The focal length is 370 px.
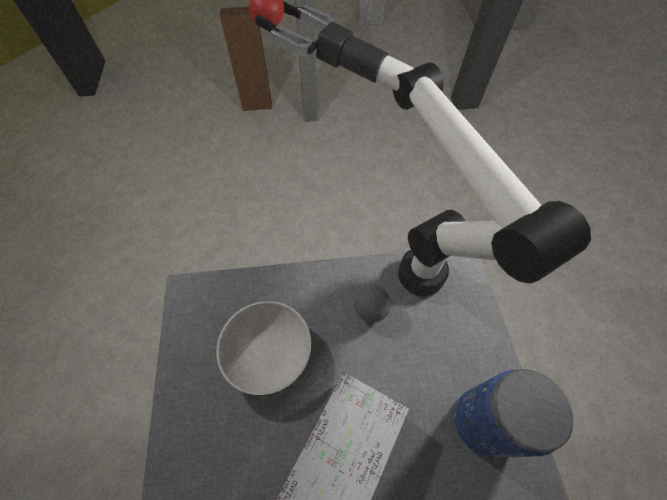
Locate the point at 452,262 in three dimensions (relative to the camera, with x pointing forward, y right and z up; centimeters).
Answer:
(64.4, 20.6, -2.2)

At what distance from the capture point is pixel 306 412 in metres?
0.523

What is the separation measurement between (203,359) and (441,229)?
1.295 feet

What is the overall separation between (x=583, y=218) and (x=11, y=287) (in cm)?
198.6

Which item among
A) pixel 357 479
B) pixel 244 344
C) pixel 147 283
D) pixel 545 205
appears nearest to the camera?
pixel 545 205

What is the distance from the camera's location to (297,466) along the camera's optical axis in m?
0.439

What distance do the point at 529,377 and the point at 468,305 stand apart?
203 mm

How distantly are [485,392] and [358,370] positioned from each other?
19.0cm

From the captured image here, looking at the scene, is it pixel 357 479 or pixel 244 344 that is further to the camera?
pixel 244 344

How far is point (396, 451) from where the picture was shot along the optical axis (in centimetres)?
49.9

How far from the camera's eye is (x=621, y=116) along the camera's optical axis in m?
2.098

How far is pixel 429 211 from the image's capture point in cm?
175.7

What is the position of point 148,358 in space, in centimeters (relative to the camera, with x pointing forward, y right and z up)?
(140.3, -69.8, -41.1)

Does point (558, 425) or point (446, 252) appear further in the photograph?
point (446, 252)

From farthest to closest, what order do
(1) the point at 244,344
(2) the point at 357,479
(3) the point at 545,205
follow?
(1) the point at 244,344
(2) the point at 357,479
(3) the point at 545,205

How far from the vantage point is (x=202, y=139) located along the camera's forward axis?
77.90 inches

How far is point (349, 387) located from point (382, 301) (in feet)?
0.437

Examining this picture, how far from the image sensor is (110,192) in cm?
179.7

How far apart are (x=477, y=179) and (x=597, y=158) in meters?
1.967

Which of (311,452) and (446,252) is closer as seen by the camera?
(311,452)

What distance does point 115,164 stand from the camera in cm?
188.5

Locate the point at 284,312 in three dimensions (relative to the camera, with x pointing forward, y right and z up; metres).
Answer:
(0.562, -0.074, -0.094)

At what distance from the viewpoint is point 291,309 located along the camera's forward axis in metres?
0.550
